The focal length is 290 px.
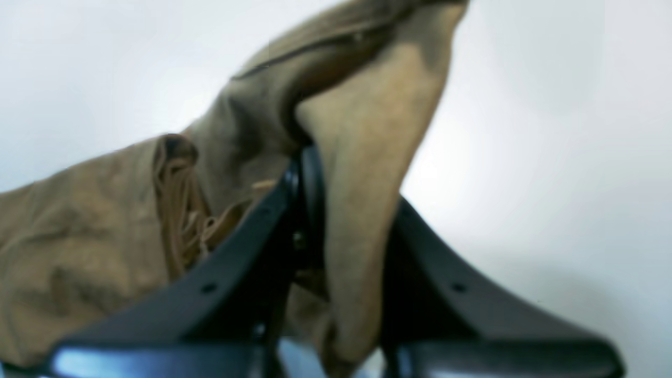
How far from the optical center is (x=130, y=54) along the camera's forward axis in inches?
10.22

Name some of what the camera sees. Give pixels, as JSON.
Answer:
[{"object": "t-shirt", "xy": [367, 130]}]

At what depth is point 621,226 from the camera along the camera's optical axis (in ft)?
0.656

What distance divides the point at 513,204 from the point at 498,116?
0.072 m

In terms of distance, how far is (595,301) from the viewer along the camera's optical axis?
0.188 m

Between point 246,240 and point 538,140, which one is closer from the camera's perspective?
point 246,240

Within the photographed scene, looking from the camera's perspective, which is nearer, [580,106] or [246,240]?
[246,240]

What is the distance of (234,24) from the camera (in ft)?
0.866

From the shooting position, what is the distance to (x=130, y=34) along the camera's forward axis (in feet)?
0.872

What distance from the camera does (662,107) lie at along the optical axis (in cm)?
22.3

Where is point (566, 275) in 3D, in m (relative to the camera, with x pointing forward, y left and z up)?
(0.193, -0.156, -0.059)

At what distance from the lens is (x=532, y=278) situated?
0.636ft

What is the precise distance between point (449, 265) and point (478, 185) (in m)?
0.173

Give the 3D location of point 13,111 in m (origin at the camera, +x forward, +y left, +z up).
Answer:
(0.248, 0.284, 0.069)

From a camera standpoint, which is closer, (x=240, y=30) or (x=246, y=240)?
(x=246, y=240)

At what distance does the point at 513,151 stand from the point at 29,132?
15.67 inches

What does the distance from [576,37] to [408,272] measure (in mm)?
301

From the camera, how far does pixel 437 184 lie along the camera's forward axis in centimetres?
21.4
